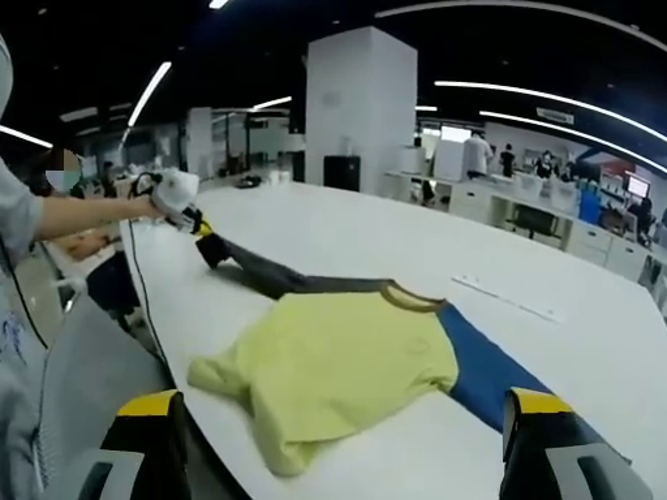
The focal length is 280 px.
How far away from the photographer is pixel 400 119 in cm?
311.1

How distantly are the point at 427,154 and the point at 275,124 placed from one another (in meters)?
4.300

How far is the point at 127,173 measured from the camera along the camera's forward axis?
4424 millimetres

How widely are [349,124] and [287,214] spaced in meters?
2.317

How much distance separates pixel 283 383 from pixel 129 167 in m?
6.456

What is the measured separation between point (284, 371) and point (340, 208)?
0.904m

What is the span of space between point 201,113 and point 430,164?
4981 millimetres

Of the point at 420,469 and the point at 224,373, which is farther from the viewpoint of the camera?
the point at 224,373

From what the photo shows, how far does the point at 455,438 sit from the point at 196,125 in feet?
21.143

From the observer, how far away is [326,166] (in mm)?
3022

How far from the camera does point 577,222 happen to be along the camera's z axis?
157.2 cm

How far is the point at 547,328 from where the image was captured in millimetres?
405

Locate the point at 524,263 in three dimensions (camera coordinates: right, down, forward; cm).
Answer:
(57.3, 2.9, 68.9)

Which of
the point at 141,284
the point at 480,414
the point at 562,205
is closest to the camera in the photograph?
the point at 480,414

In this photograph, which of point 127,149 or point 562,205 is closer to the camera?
point 562,205

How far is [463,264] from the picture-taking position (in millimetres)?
669

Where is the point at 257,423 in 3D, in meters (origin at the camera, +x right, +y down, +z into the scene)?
(-0.085, 0.185, 0.247)

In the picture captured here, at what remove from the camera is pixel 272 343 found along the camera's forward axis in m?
0.375

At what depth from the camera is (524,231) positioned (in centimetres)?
274.3

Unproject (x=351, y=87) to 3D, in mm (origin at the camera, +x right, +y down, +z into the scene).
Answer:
(181, -1873, 2783)

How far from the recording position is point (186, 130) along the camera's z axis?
497.6 centimetres

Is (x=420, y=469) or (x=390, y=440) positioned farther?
(x=390, y=440)

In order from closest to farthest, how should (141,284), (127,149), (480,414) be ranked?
(480,414), (141,284), (127,149)
